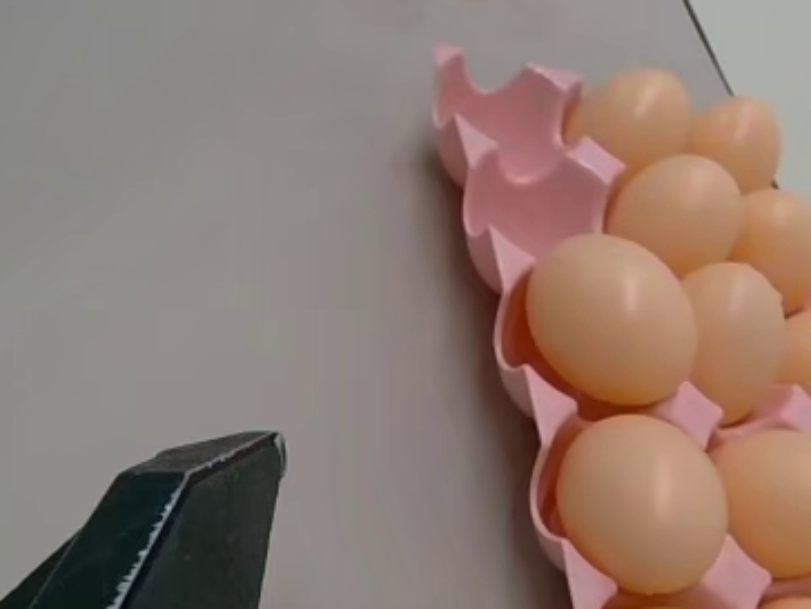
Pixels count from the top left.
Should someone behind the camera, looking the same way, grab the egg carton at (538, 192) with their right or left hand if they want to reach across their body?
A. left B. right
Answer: A. left
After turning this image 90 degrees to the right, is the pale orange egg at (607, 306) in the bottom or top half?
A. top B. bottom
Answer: B. bottom
